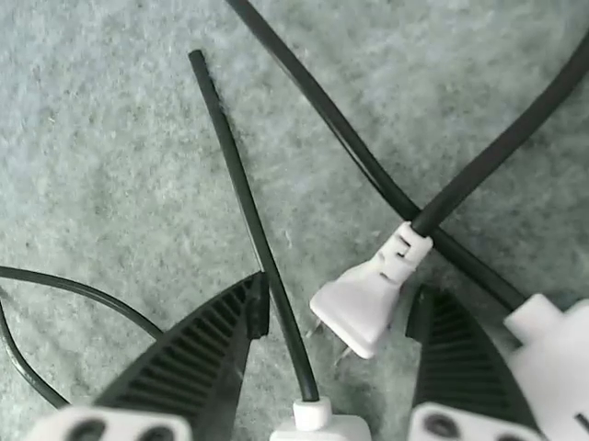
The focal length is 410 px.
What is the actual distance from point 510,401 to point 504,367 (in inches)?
0.41

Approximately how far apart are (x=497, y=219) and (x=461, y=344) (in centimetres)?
3.8

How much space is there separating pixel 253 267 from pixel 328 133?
2.23 inches

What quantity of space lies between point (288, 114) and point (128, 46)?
0.300 ft

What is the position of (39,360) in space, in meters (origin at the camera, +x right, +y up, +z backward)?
(-0.142, -0.075, -0.224)

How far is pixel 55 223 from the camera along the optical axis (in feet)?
0.699

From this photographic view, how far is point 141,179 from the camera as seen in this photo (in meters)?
0.183

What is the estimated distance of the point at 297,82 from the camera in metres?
0.135

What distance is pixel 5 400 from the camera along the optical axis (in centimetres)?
24.3

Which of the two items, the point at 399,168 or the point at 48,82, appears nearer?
the point at 399,168

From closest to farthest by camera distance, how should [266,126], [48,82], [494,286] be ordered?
1. [494,286]
2. [266,126]
3. [48,82]

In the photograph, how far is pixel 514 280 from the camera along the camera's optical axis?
0.368 ft

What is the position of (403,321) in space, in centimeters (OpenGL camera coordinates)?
(3.1, -3.1, -12.7)

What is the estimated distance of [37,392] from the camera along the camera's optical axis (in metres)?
0.226

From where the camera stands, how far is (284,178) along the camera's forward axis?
14.7cm

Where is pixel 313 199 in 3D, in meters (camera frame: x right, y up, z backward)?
(0.004, 0.007, -0.141)

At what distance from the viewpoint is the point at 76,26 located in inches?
7.93

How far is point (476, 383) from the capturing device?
0.085 meters

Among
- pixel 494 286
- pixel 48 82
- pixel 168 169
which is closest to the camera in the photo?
pixel 494 286

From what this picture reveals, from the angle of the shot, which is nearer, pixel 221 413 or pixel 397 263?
pixel 221 413

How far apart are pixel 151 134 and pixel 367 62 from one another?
0.325ft

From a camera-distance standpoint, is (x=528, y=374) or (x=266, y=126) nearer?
(x=528, y=374)

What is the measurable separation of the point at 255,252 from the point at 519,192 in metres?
0.086
